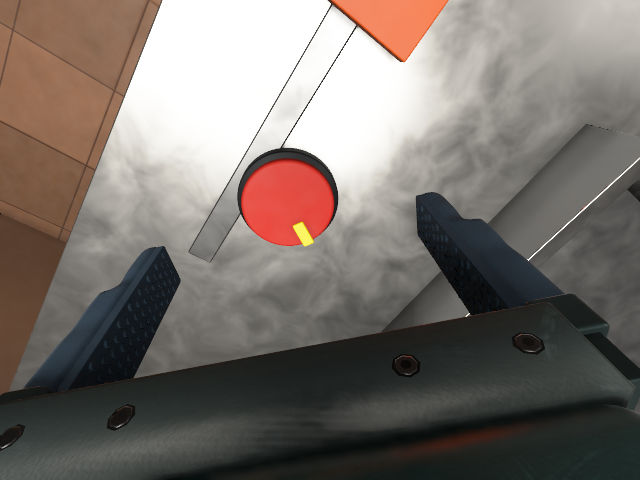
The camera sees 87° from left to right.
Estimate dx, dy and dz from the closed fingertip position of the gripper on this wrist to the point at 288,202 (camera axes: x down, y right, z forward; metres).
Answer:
(-0.040, -0.021, 0.208)

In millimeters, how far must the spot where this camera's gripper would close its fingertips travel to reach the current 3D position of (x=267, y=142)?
234

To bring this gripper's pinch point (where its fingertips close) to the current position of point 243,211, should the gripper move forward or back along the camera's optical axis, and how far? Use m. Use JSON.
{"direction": "forward", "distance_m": 0.211}

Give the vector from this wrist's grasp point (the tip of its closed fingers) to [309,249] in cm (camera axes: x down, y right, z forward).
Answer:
(1.2, -0.1, 27.7)

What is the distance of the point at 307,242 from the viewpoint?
38.1cm

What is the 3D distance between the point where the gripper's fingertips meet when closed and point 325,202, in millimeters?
216

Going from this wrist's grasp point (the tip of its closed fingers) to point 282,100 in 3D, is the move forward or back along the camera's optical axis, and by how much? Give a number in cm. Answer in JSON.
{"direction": "forward", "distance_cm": 18.7}

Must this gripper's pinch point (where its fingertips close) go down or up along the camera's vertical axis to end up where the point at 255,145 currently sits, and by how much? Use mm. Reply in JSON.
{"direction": "up", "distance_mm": 100}

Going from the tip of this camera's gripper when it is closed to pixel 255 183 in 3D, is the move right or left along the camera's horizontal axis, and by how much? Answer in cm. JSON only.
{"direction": "left", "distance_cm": 5.4}

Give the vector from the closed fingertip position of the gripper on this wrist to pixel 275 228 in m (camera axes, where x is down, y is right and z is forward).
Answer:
(-0.013, -0.037, 0.222)

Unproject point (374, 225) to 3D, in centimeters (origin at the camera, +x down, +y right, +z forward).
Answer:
(-1.8, 6.7, 41.9)

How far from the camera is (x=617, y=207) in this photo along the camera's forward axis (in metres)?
0.418

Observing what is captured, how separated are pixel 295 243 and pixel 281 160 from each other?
0.095 metres

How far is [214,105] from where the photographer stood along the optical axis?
34.1cm

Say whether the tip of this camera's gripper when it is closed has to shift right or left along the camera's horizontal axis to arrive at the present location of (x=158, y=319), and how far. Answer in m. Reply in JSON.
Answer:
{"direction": "left", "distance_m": 0.051}

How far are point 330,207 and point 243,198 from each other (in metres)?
0.093

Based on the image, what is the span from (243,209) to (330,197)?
3.68 inches

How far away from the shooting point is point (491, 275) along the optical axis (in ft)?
0.304

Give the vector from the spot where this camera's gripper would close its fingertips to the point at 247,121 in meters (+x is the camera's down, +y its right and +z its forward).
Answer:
(-0.122, -0.063, 0.198)

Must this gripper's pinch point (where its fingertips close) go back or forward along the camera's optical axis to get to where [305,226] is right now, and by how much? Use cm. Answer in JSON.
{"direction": "forward", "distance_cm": 22.1}
